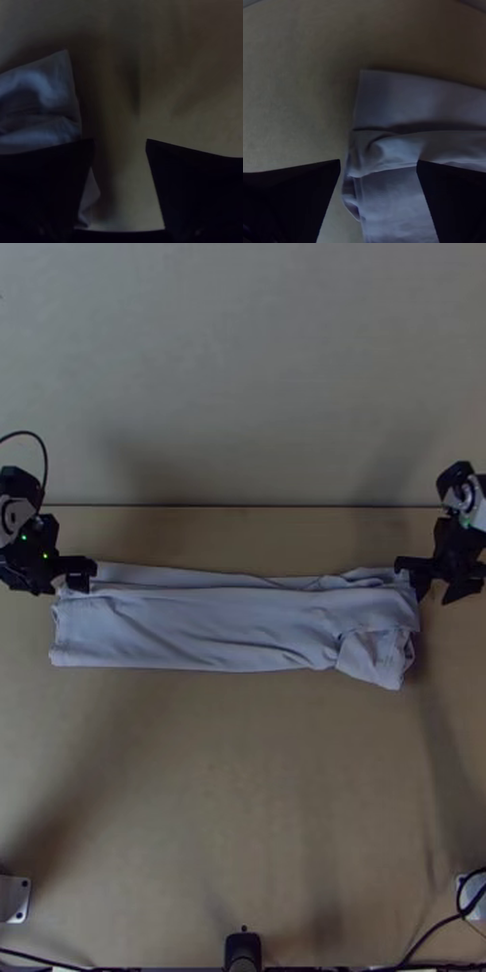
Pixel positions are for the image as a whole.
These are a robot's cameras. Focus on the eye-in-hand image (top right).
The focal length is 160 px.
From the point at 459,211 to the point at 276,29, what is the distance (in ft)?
0.728

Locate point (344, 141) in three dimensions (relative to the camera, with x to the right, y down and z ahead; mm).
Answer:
(-17, 18, 136)

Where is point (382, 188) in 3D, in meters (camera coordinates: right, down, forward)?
(0.015, 0.058, 0.126)

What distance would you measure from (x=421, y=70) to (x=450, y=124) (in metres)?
0.061

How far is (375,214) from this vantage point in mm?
126

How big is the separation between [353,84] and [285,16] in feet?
0.408

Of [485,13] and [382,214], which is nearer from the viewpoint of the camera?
[382,214]

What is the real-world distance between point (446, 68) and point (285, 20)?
19.2 cm

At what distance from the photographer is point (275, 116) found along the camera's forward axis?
13.2cm

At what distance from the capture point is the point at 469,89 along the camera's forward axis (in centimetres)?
13.9

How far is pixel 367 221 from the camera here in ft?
0.424

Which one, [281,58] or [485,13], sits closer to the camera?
[281,58]

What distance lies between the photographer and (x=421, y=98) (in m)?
0.131

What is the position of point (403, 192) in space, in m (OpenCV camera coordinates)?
(0.034, 0.064, 0.127)

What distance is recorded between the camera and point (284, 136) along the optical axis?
132 mm

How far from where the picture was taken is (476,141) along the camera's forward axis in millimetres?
130

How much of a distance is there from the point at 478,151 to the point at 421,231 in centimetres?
10.6

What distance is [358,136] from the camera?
0.130 metres

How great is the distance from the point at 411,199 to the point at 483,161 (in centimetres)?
8.8

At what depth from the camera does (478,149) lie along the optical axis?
4.94 inches

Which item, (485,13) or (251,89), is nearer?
(251,89)
